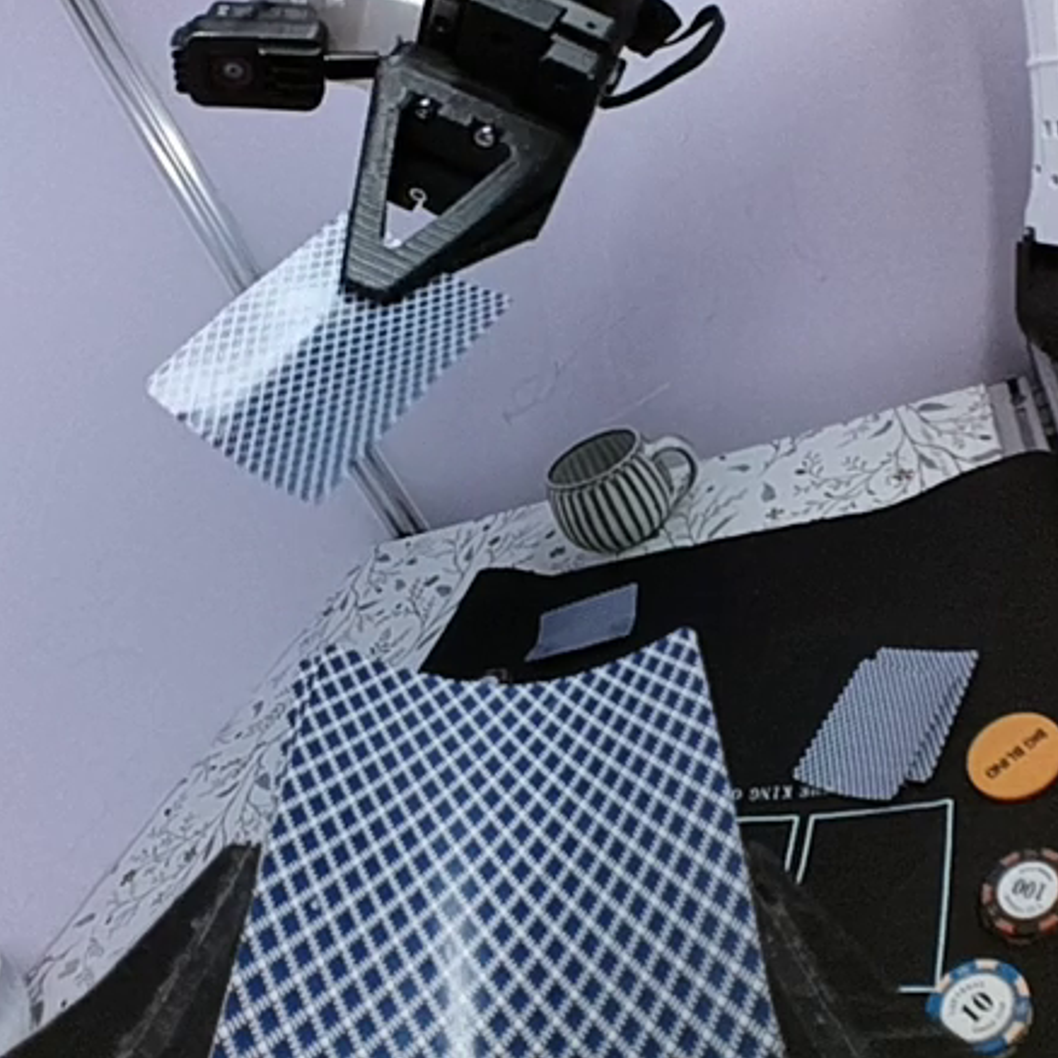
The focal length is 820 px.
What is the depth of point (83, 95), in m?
0.78
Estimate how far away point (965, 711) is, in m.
0.35
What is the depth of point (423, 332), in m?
0.21
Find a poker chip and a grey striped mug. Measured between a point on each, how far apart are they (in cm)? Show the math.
Poker chip: pixel (1027, 892), depth ≈ 24.8 cm
Grey striped mug: pixel (614, 491), depth ≈ 64.5 cm
Offset across the image ≈ 18.8 cm
Depth offset = 64.5 − 24.8 = 39.7 cm
Total distance = √(offset across the image² + depth offset²) = √(18.8² + 39.7²) = 43.9 cm
